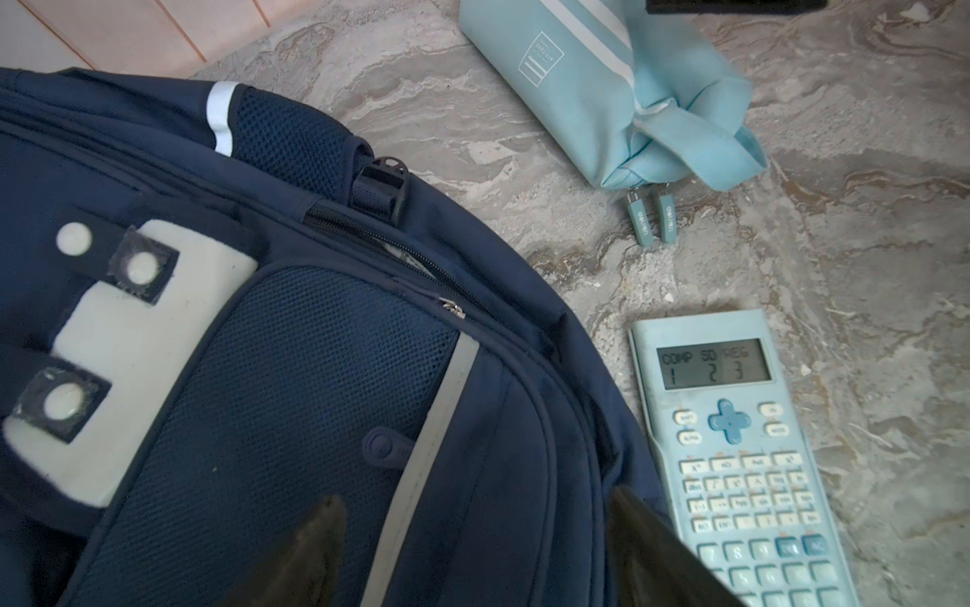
Counting everything to the gripper's left as seen by the camera, is the light-blue calculator one of the things counted? Format: JSON
Answer:
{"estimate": "no"}
If someone wants to set a spoon beside the light-blue calculator on the same side as the gripper, which side, right or left, in the camera's view should they use? Format: JSON
Answer:
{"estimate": "left"}
